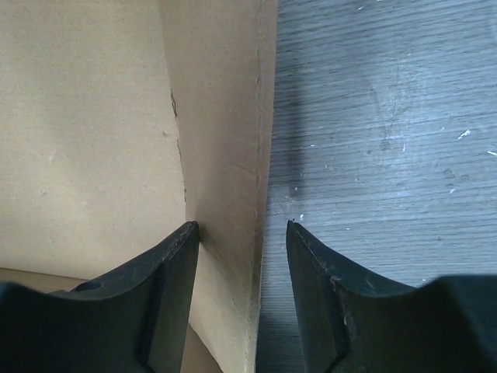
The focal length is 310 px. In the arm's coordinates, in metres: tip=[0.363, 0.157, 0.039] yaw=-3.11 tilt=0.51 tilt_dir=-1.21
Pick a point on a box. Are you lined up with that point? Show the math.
Box: pixel (137, 101)
Where the gripper would land: (239, 226)
Gap right in the image: about -0.059 m
Gap up in the image: about 0.056 m
Image right, in the arm's axes = (cos(yaw), sin(yaw)) = (cos(-3.11), sin(-3.11)) = (-1.000, -0.032)
Image up, in the arm's axes = (-sin(yaw), cos(yaw)) = (0.032, -1.000)
Move = gap right * image right + gap up * image up = -0.059 * (-1.000, -0.032) + 0.056 * (0.032, -1.000) = (0.061, -0.054) m
New position = tip + move = (0.363, 0.157) + (0.061, -0.054) = (0.424, 0.103) m
Distance to move = sqrt(0.061^2 + (-0.054)^2) = 0.081 m
Lined up (within 0.02 m)? 0.081 >= 0.02, so no
